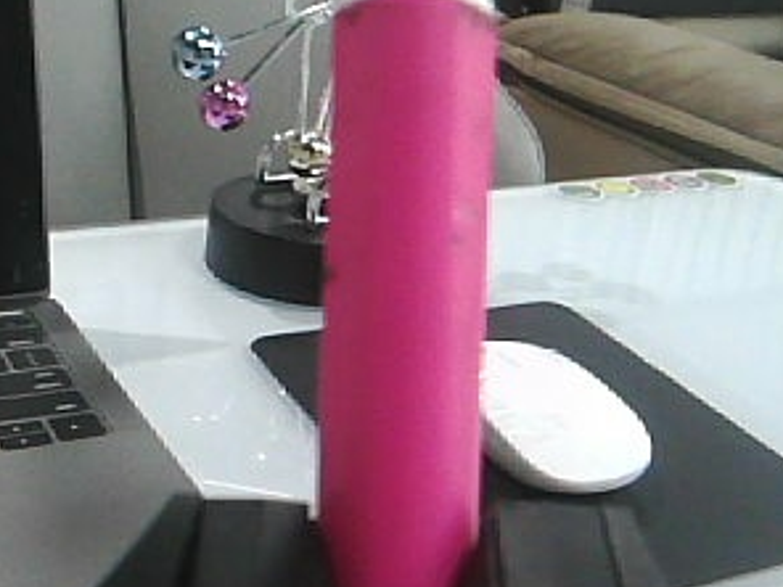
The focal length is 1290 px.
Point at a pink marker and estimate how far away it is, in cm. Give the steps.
Pixel: (413, 30)
Opposite edges: (320, 470), (479, 474)
Span in pixels = √((479 - 320)² + (474 - 470)²) = 159 px
True span ≈ 1.4 cm
Distance from the camera = focal length × true span / span in pixels = 1290 × 1.4 / 159 = 11.4 cm
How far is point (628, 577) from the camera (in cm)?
10.2
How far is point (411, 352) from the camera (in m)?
0.109
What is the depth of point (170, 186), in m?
0.845
